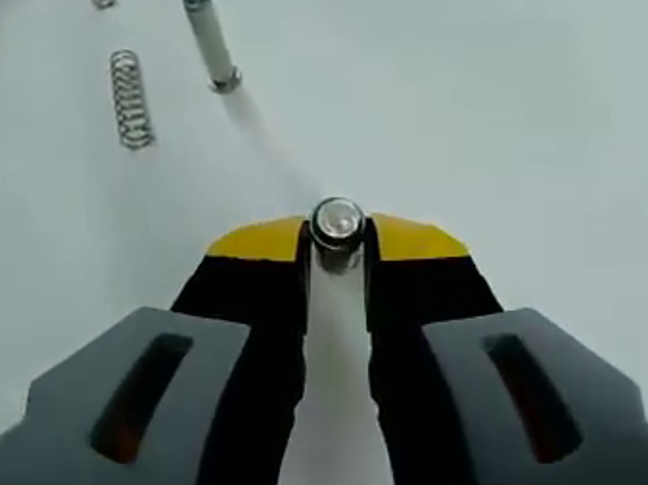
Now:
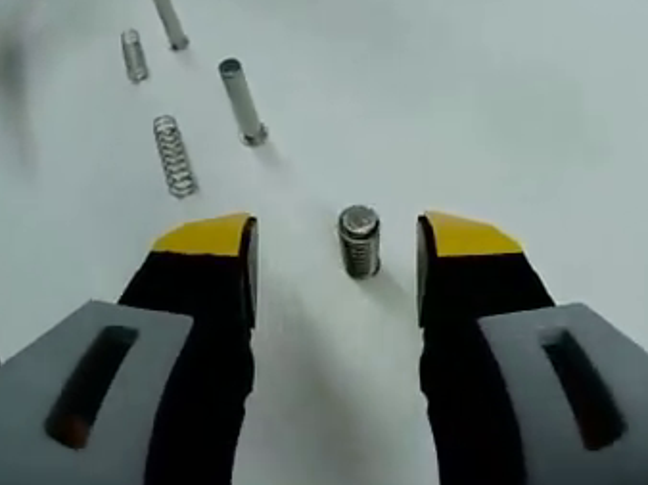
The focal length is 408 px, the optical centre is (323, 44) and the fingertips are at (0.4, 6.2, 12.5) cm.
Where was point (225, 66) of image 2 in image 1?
out of view
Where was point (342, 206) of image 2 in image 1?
[317, 192]
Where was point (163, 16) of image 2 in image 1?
out of view
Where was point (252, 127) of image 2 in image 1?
[222, 70]
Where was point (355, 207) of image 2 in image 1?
[334, 202]
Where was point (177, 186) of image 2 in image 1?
[130, 135]
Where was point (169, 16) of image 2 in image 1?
out of view
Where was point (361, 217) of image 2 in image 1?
[340, 217]
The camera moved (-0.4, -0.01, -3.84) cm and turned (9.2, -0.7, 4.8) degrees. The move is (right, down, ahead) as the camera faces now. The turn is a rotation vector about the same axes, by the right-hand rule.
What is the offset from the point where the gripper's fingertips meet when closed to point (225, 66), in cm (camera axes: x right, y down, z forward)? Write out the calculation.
Match in image 1: out of view, so can't triangulate
Depth by eye ≈ 19.8 cm
Right of the camera = (x − centre x) × depth / focal length = (225 − 323) × 19.8 / 408 = -4.8 cm
Down from the camera = (y − centre y) × depth / focal length = (66 − 44) × 19.8 / 408 = 1.1 cm
From the fingertips = (right, down, depth) − fingertips = (-4.8, 1.1, 19.8) − (0.4, 6.2, 12.5) = (-5.2, -5.1, 7.3) cm
If I closed now, would that point be between the fingertips? no
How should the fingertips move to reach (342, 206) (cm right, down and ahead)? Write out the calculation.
Match in image 1: (317, 192)
Lens distortion: too large to triangulate
Depth by eye ≈ 19.6 cm
Right of the camera ≈ 1.0 cm
Down from the camera ≈ 8.2 cm
From the fingertips = (right, down, depth) − fingertips = (1.0, 8.2, 19.6) − (0.4, 6.2, 12.5) = (0.6, 2.0, 7.1) cm
If I closed now, would that point be between the fingertips? no
